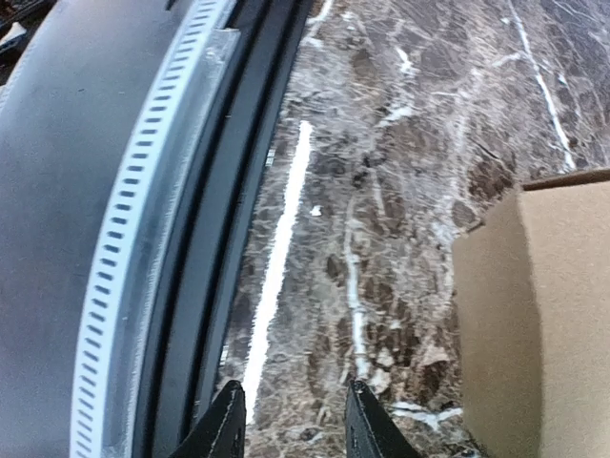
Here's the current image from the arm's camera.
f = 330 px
closer to viewer pixel (x=211, y=401) vs pixel (x=140, y=38): Pixel (x=211, y=401).
closer to viewer pixel (x=98, y=173) vs pixel (x=552, y=86): Pixel (x=552, y=86).
closer to viewer pixel (x=553, y=157) vs pixel (x=126, y=218): Pixel (x=553, y=157).
pixel (x=281, y=177) camera distance: 211 mm.
est. distance pixel (x=211, y=401) to pixel (x=126, y=218): 146 mm.
Distance (pixel (x=98, y=173), pixel (x=553, y=157)): 355 mm.
